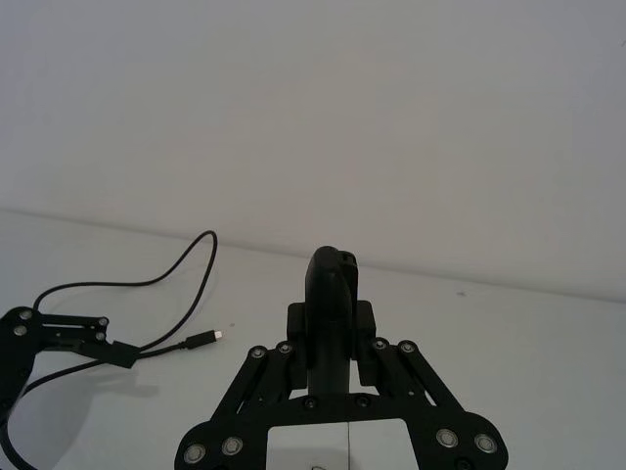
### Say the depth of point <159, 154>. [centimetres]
53.4

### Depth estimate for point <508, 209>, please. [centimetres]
46.1

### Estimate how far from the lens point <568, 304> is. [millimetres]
443

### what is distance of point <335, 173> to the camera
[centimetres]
49.1

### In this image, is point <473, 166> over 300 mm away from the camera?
yes

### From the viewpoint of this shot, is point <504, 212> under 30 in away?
yes

